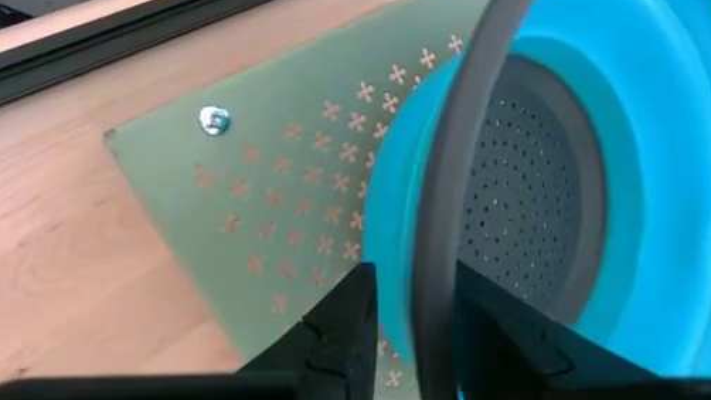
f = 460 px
For the log: distance between the point at x=47, y=54 and the point at x=114, y=339 (centimeters)? Roughly 15.6 centimeters.
Need depth of the point at x=114, y=339 from the camera. Give it in centimeters. Roughly 26.3 centimeters.
Range to the point at x=630, y=40 (centimeters)? Roughly 17.0 centimeters.
Let me know the depth of the point at x=150, y=124. Give it in centimeters. Roughly 12.7 centimeters.
